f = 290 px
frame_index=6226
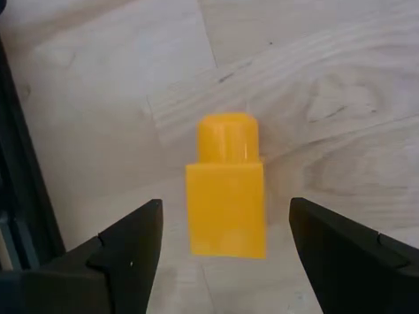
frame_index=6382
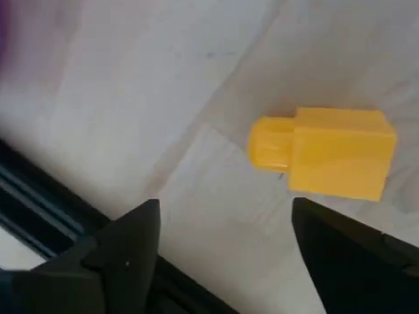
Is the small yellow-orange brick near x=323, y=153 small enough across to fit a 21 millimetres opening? No
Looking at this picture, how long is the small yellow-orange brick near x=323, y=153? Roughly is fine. Around 60 millimetres
